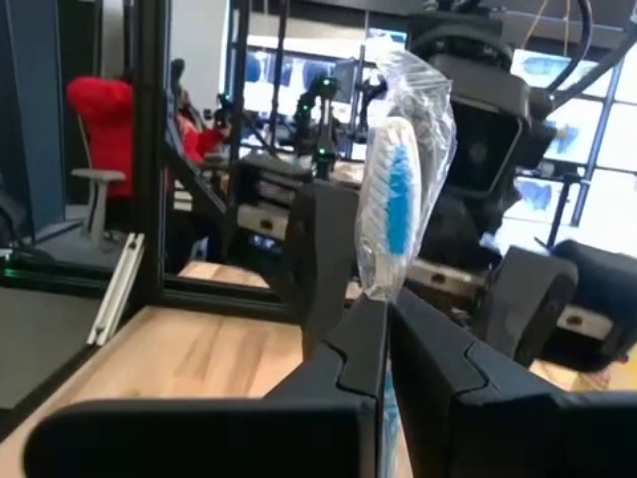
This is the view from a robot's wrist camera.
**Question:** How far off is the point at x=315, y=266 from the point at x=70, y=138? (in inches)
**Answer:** Around 150.7 inches, point to point.

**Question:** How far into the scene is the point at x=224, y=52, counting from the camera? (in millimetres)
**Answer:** Its depth is about 3249 millimetres.

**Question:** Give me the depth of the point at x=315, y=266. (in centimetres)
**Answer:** Its depth is about 15.1 centimetres.

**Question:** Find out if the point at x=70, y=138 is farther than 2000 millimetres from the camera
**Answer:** yes

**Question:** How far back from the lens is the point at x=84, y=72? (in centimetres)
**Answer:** Roughly 330.4 centimetres.

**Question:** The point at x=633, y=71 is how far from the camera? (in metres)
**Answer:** 3.853 metres.

